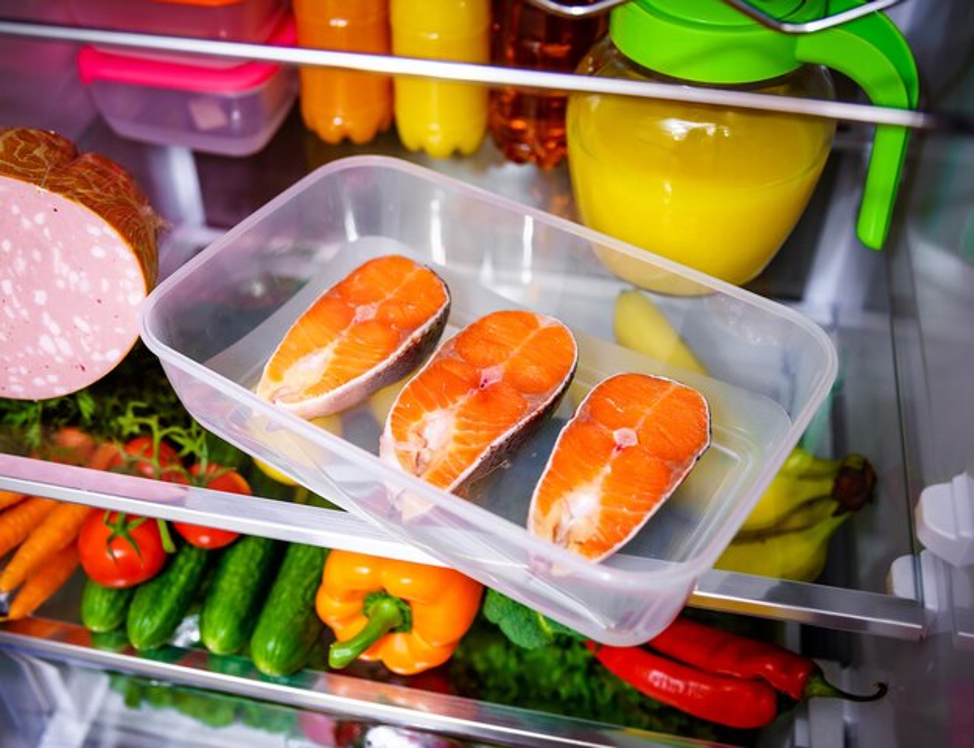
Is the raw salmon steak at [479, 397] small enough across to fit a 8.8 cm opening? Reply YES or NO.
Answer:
YES
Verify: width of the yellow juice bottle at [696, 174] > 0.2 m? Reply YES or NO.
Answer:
NO
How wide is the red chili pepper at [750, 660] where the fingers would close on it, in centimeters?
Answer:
2.2 cm
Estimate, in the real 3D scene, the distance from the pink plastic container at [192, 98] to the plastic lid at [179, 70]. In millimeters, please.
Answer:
26 mm
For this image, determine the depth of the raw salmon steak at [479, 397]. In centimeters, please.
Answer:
82.4 cm
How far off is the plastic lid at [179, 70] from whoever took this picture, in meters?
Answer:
0.956 m
